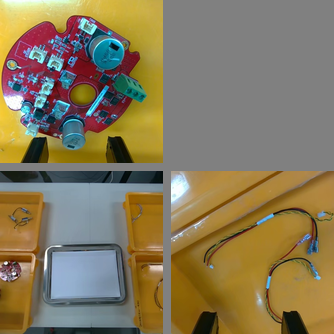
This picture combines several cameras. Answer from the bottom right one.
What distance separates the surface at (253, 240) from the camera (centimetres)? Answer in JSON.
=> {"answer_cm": 20.3}
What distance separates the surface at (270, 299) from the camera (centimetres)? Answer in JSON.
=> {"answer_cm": 24.3}
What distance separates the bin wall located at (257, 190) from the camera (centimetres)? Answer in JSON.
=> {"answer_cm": 11.7}
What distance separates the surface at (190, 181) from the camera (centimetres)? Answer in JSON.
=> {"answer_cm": 17.5}
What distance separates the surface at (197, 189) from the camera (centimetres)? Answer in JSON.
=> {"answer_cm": 17.8}
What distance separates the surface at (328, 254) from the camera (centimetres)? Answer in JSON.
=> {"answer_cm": 20.8}
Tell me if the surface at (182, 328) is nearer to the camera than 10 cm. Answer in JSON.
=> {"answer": false}
